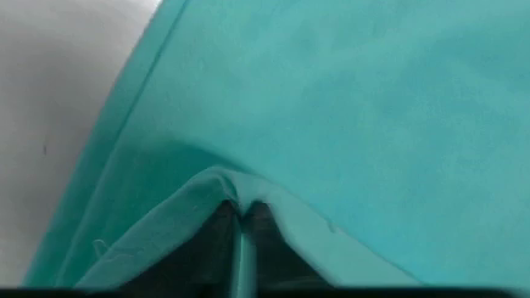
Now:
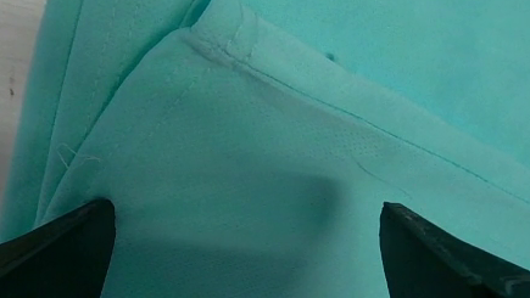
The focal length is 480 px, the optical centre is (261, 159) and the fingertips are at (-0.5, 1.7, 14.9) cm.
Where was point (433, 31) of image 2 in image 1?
[403, 153]
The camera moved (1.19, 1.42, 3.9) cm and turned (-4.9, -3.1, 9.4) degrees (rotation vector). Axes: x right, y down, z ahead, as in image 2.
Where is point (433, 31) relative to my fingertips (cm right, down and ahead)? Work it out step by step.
Match in image 1: (403, 153)
Lens distortion: small
With the camera's turn undone = (403, 153) rotated by (4.9, 3.1, -9.4) degrees = (426, 86)
Shift in y = 86 - 31 = 55 px
Pixels from centre = 86 - 159 = -73 px
Depth = (focal length * move down - pixels from centre * move ahead) / shift = (480 * 1.42 - (-73) * 3.9) / 55 = (681.6 - (-284.7)) / 55 = 966.3 / 55 = 17.6 cm
Right of the camera = (x - centre x) * depth / focal length = (433 - 261) * 17.6 / 480 = 6.3 cm
Down from the camera = (y - centre y) * depth / focal length = (31 - 159) * 17.6 / 480 = -4.7 cm
Offset = (right, down, depth) - fingertips = (6.3, -4.7, 17.6) - (-0.5, 1.7, 14.9) = (6.8, -6.4, 2.7) cm
Between the fingers? no
